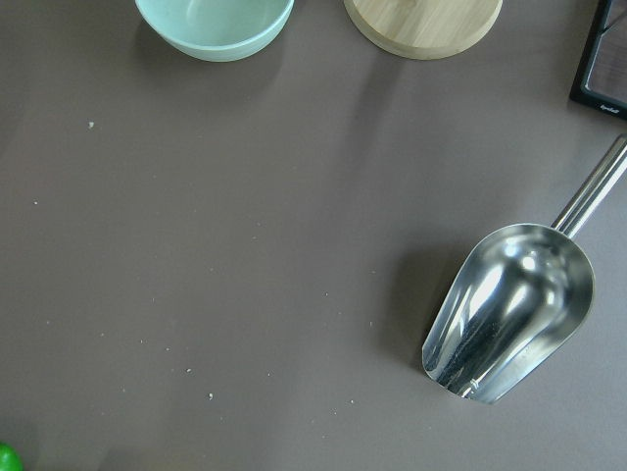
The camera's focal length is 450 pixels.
The estimated depth of the point at (474, 23) from the camera is forty-one centimetres.
The point at (299, 334) is at a depth of thirty-seven centimetres.
The depth at the point at (167, 242) is thirty-eight centimetres.
The depth at the point at (568, 48) is forty-one centimetres.
The segment joining the point at (474, 23) and the point at (299, 334) has a length of thirty-two centimetres.
The photo places the point at (589, 224) at a depth of thirty-nine centimetres.
